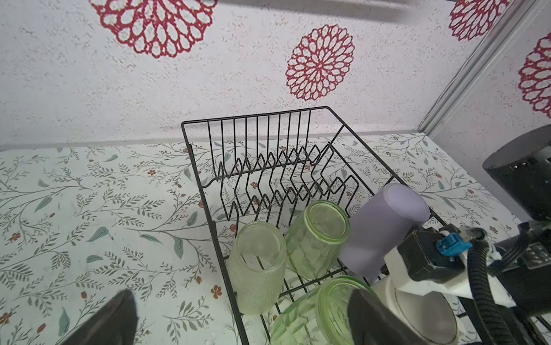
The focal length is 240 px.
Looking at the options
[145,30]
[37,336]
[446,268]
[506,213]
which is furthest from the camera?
[506,213]

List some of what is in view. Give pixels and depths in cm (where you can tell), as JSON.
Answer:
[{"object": "black wire dish rack", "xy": [257, 119]}, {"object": "lilac tumbler", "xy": [381, 229], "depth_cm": 33.9}]

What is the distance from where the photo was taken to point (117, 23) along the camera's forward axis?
1.222 ft

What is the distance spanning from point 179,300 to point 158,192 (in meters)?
0.192

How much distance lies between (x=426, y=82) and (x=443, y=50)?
0.270 ft

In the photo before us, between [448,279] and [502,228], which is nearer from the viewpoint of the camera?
[448,279]

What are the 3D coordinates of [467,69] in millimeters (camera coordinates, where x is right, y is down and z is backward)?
(529, -271, -734)

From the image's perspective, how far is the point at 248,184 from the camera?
498 millimetres

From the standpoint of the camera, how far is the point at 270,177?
1.674 feet

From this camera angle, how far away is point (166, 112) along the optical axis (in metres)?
0.512

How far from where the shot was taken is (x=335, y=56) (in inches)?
22.59

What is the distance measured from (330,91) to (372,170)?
0.219 meters

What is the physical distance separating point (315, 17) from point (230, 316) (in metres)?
0.534

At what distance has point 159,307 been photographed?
31.3cm

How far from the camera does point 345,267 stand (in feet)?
1.342

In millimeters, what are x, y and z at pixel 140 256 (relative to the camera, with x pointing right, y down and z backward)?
(-212, 123, -347)

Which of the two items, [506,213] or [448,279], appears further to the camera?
[506,213]

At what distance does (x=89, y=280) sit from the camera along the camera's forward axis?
308mm
